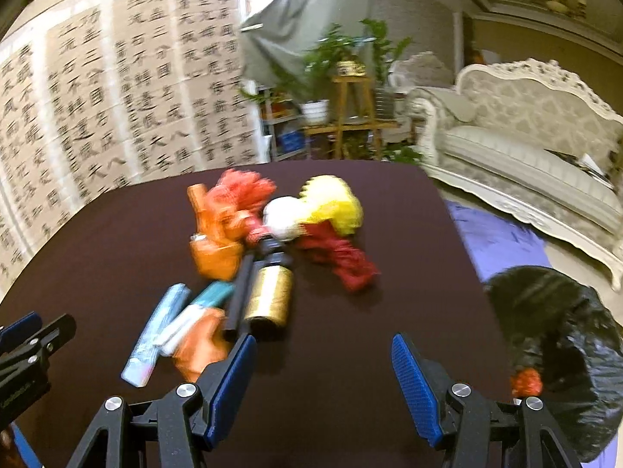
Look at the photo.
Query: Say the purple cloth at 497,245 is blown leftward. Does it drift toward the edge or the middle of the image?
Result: the middle
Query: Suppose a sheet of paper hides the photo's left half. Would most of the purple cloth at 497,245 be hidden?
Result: no
